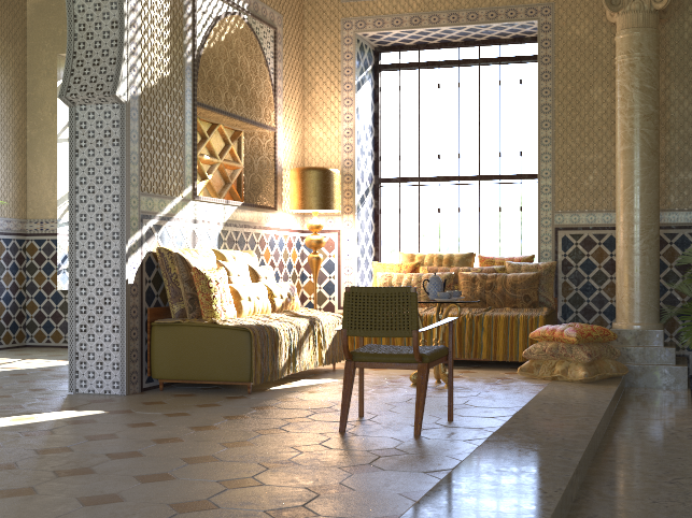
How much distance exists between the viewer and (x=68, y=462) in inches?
267

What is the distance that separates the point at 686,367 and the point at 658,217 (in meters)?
2.04

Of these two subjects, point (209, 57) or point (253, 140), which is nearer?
point (209, 57)

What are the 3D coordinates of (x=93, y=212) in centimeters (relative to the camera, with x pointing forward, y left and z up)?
(1040, 269, 50)

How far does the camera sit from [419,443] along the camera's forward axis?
288 inches

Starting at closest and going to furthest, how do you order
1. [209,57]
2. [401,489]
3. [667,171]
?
[401,489]
[209,57]
[667,171]

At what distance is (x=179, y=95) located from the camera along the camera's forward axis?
11.4 meters

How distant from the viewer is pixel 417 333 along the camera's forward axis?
25.3 ft

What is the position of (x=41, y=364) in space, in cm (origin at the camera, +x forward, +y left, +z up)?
(1359, 423, -148)

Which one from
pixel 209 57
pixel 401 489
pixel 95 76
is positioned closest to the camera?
pixel 401 489

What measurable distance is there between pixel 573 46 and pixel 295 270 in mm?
5293

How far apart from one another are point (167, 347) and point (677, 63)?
7983 mm

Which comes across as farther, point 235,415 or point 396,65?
point 396,65

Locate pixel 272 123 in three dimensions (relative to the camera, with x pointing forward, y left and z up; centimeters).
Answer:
(1386, 105, 196)

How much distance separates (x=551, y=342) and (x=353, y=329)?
435 cm

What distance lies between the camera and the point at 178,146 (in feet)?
37.2

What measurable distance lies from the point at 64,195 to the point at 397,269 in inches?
248

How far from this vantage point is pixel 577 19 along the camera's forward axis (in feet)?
44.6

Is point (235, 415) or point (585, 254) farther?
point (585, 254)

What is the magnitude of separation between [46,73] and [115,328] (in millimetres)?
7833

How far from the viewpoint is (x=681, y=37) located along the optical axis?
515 inches

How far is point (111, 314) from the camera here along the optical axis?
1031cm

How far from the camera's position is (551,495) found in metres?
5.60
